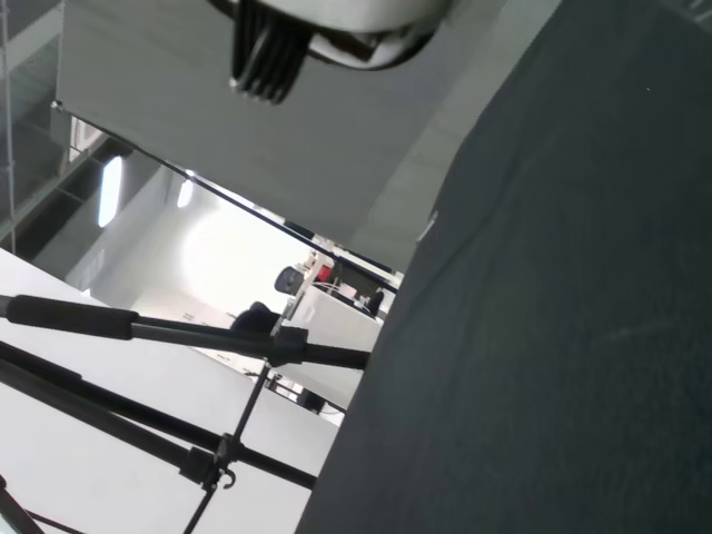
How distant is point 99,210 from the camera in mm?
7649

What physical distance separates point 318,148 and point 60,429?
110.9 centimetres

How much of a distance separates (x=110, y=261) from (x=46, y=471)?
6017 mm

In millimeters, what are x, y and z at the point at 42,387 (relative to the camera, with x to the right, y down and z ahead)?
(-408, 155, 886)

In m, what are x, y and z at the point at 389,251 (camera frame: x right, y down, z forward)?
(0.093, -0.049, 2.043)

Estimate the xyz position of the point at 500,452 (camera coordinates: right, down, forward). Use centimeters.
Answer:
(5.2, 6.8, 25.3)

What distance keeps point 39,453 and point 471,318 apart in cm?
189.8

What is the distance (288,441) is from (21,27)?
18.131ft

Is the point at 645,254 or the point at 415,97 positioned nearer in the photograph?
the point at 645,254

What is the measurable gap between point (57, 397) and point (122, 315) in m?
0.265

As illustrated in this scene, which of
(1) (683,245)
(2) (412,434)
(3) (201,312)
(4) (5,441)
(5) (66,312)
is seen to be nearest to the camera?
(1) (683,245)

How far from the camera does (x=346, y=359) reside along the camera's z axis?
0.685 meters

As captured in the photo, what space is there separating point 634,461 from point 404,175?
161.9 cm

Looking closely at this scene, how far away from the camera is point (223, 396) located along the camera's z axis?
250.0 cm

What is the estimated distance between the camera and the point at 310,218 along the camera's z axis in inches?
80.52

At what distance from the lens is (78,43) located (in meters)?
1.803

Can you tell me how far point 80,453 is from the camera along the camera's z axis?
77.73 inches

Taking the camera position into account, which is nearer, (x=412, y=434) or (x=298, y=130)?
(x=412, y=434)

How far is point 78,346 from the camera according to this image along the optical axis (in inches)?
93.70

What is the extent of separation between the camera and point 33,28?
6.459 metres

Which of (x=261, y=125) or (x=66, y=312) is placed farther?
(x=261, y=125)

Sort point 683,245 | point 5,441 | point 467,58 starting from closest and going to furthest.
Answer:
1. point 683,245
2. point 467,58
3. point 5,441

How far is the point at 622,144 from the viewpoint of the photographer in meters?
0.304
